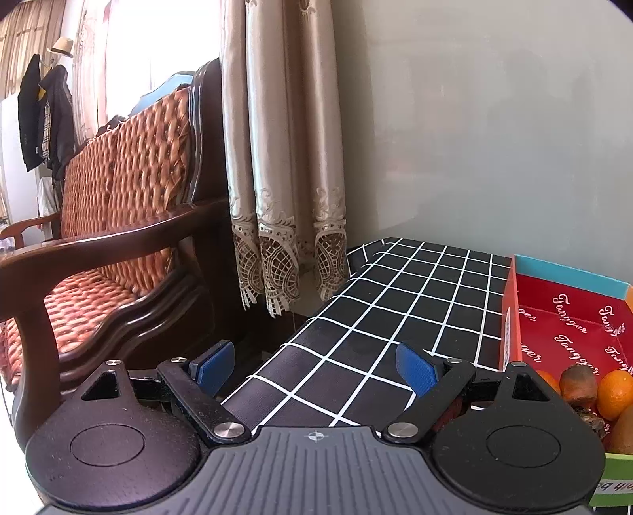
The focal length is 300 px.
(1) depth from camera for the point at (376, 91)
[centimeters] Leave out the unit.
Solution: 45
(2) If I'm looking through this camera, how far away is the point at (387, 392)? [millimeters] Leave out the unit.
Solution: 195
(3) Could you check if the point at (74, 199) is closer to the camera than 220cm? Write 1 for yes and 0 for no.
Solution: 1
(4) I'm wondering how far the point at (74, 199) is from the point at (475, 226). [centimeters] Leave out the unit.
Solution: 162
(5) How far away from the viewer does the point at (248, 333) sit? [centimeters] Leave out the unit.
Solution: 66
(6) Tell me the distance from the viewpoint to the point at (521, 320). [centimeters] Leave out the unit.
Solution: 25
